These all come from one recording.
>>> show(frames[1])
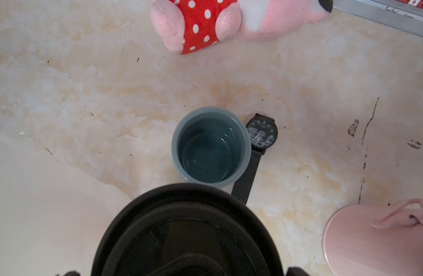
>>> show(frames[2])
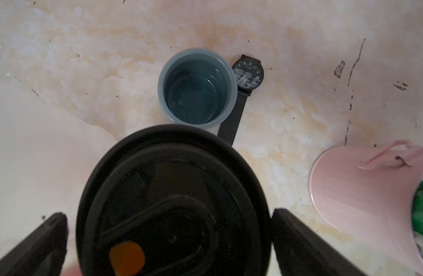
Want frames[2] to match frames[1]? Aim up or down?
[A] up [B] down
[A]
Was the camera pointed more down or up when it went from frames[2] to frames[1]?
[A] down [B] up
[B]
